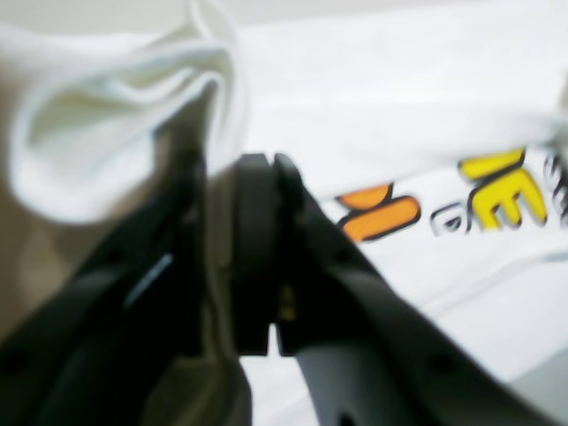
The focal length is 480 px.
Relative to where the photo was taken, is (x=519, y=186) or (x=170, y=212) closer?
(x=170, y=212)

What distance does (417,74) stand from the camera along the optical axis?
275 mm

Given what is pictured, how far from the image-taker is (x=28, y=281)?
0.152 metres

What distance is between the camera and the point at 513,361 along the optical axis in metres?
0.282

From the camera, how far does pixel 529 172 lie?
0.306m

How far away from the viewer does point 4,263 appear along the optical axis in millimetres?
150

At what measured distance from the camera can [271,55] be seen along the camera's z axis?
0.740 ft

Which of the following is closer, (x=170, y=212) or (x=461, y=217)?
(x=170, y=212)

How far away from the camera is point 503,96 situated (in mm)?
307

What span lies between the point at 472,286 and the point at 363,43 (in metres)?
0.142

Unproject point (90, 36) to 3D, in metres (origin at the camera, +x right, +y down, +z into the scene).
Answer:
(-0.077, -0.070, 0.182)

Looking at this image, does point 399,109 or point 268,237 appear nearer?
point 268,237

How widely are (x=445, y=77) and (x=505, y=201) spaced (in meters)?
0.079

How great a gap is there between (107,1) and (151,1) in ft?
0.063

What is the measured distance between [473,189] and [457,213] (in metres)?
0.020

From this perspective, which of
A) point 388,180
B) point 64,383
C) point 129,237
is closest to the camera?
point 64,383

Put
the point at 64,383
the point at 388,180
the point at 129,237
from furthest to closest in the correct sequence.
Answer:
the point at 388,180, the point at 129,237, the point at 64,383

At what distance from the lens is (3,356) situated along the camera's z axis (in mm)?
60

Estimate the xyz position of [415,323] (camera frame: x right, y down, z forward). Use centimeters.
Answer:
(1.9, 1.6, 7.3)

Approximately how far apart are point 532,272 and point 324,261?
0.252 meters

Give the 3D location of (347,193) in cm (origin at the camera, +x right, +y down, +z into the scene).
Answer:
(3.0, -0.9, 23.9)

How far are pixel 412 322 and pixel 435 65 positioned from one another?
0.795 feet

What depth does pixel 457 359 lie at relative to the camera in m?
0.067
